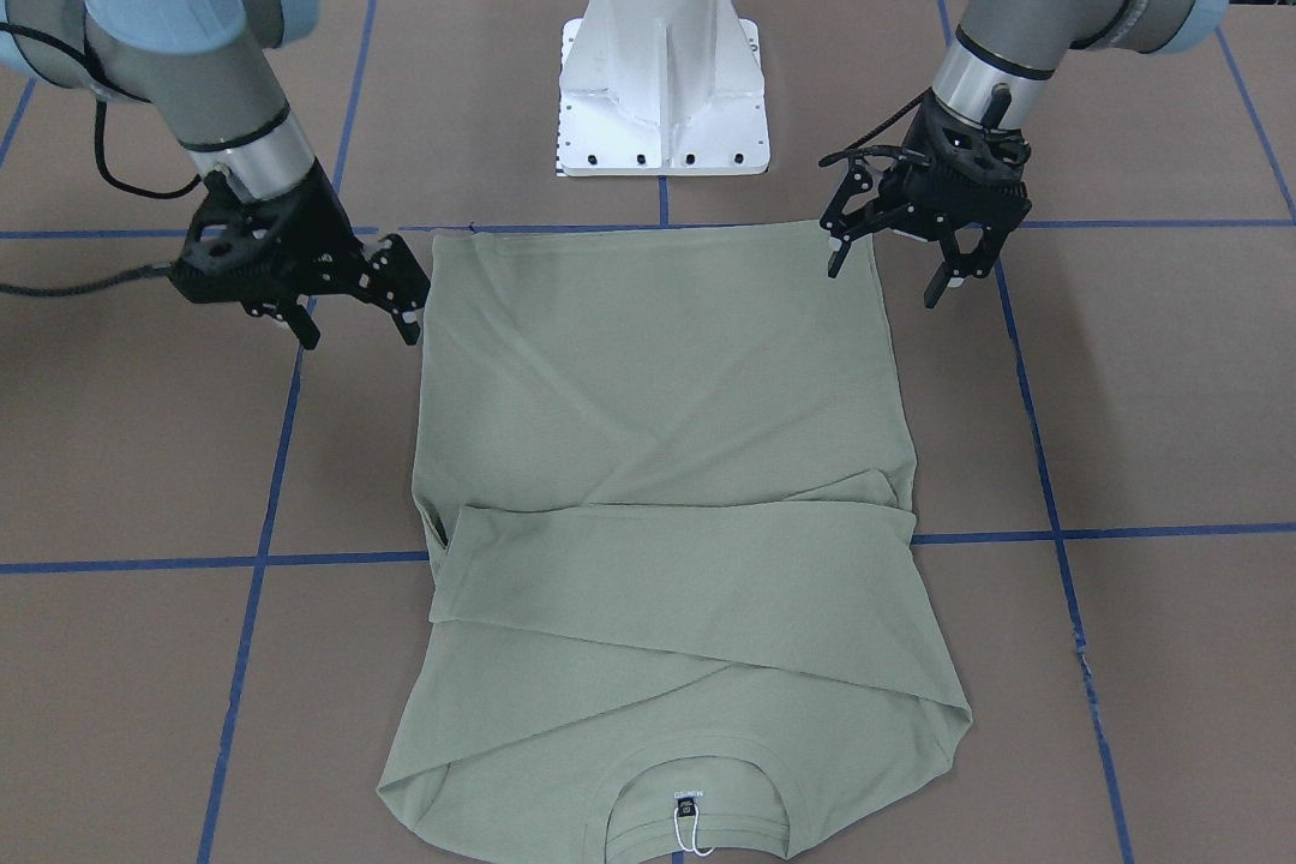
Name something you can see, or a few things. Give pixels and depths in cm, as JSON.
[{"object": "olive green long-sleeve shirt", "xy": [681, 607], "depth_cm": 80.0}]
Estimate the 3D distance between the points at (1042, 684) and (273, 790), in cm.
70.6
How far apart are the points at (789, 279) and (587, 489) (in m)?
0.343
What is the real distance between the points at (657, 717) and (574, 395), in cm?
34.4
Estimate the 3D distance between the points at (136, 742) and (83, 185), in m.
0.665
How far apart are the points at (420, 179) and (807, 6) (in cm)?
58.8
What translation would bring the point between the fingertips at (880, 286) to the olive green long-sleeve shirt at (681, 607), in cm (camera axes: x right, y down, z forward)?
-18.0, 29.9, 6.6
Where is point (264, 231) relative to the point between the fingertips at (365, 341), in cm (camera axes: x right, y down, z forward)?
0.0, -5.7, -15.9
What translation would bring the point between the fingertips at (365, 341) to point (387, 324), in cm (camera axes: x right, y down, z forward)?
-6.2, -4.2, 19.8
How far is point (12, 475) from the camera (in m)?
0.834
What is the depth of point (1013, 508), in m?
0.871
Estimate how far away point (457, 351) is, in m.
0.912
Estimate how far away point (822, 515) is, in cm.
83.0
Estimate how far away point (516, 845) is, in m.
0.712
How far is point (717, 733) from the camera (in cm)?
75.6
